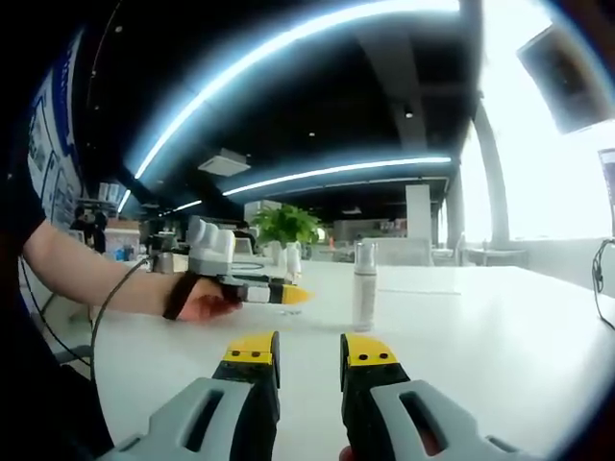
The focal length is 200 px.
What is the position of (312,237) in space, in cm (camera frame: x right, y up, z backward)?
(-1.6, -0.3, -102.5)

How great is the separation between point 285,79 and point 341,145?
5.488 ft

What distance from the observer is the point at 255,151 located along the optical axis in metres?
3.517

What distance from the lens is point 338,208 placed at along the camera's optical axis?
17.518ft

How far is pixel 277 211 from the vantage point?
983 mm

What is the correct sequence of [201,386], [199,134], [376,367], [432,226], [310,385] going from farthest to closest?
[432,226] > [199,134] > [310,385] > [376,367] > [201,386]

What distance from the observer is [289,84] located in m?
1.998

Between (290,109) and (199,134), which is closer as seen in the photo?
(290,109)

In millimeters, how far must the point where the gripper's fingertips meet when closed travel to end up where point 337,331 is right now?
156

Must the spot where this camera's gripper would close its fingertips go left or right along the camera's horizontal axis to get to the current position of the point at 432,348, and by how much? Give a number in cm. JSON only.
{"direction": "right", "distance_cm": 12.6}

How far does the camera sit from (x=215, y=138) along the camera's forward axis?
300.8 cm

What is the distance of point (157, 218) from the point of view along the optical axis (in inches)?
183.06

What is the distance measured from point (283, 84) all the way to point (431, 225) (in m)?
4.787

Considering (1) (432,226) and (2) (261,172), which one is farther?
(1) (432,226)

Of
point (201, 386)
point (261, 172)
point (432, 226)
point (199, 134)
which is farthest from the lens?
point (432, 226)

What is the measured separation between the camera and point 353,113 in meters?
2.535

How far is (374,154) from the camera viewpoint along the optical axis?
352.4cm

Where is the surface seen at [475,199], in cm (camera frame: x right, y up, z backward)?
(256.2, 61.1, -251.2)

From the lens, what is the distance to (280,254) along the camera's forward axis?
40.52 inches

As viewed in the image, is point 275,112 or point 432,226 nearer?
point 275,112

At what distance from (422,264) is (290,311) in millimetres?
1001

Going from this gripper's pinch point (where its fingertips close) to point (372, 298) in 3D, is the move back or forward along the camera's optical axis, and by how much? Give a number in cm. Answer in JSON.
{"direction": "forward", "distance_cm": 13.7}

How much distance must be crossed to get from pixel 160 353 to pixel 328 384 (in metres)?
0.180

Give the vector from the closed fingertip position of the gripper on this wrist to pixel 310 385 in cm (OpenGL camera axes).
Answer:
(-1.6, -7.4, -1.6)

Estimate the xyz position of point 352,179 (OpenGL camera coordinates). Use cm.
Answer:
(84.0, 134.9, -455.6)

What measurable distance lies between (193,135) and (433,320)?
3953mm

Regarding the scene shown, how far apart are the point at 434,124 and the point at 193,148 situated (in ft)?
14.128
